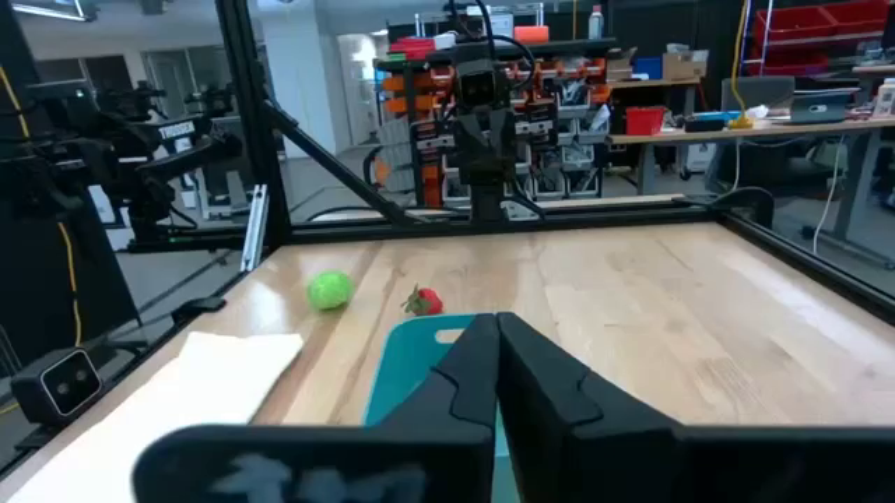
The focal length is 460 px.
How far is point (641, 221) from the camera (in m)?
0.74
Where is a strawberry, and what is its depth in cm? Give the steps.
Location: (424, 305)
Edge pixels: (409, 298), (442, 306)
Apparent span = sqrt((442 - 409)^2 + (306 - 298)^2) = 34 px
Physical span: about 3.7 cm
Depth = focal length * physical span / apparent span = 460 * 3.7 / 34 = 50.1 cm
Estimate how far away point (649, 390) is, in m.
0.36
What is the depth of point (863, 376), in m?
0.36
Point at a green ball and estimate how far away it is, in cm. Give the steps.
Location: (330, 288)
Edge pixels: (308, 297), (352, 282)
Apparent span = sqrt((352 - 308)^2 + (297 - 282)^2) = 46 px
Physical span: about 5.3 cm
Depth = focal length * physical span / apparent span = 460 * 5.3 / 46 = 53.0 cm
